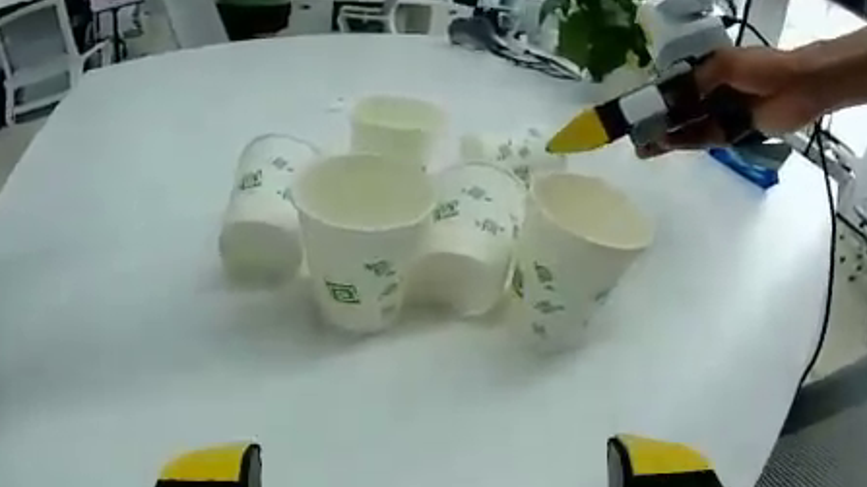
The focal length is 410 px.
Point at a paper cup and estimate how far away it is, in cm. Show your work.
Pixel: (367, 206)
Endpoints: (326, 320), (375, 156)
Apparent size = √((375 - 326)² + (320 - 156)²) = 171 px
Physical size ≈ 9.6 cm
Distance = focal length × physical size / apparent size = 410 × 9.6 / 171 = 23.0 cm
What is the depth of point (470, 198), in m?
0.252
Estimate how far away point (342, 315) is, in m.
0.219
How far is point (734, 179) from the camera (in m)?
0.595
